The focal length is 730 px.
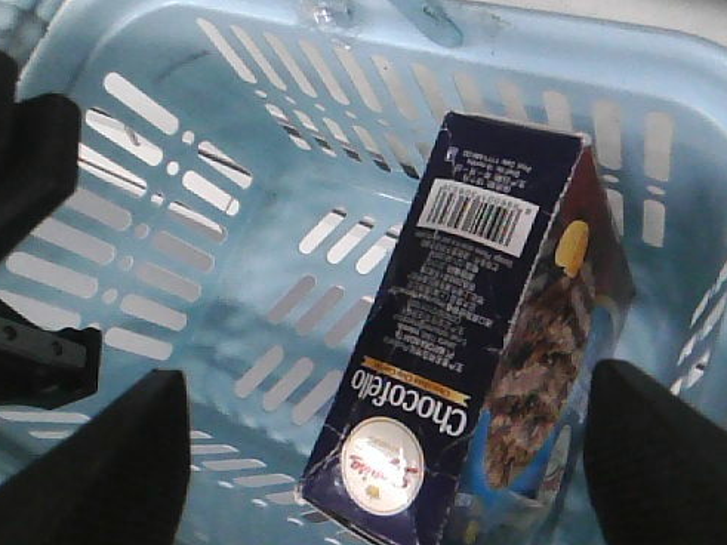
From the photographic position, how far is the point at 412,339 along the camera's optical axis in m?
0.19

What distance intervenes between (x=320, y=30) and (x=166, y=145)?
128 millimetres

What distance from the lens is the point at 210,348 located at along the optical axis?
40.0cm

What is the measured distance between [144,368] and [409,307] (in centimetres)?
22.7

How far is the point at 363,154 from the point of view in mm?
360

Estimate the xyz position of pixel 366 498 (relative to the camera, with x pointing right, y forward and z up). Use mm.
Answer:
(1, 186, -56)

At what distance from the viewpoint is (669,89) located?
202 millimetres

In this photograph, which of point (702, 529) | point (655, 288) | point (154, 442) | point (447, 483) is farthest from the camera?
point (655, 288)

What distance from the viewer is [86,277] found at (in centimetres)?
33.4

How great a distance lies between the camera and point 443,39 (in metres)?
0.23

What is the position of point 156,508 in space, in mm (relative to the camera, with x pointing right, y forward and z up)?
(-29, 107, -33)

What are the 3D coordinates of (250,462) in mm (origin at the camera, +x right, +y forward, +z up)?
(-52, 348, -89)

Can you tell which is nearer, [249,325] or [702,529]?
[702,529]

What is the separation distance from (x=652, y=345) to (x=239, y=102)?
0.719 ft

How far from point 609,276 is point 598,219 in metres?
0.04

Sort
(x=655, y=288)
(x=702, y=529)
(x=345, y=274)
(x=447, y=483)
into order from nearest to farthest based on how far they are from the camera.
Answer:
(x=702, y=529) < (x=447, y=483) < (x=655, y=288) < (x=345, y=274)

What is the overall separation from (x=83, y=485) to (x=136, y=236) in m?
0.28

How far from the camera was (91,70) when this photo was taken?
29.5cm

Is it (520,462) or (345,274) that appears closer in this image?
(520,462)

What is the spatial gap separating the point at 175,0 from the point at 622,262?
0.19 meters

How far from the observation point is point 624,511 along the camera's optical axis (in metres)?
0.11

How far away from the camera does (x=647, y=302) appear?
1.034 feet

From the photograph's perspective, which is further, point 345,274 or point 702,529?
point 345,274
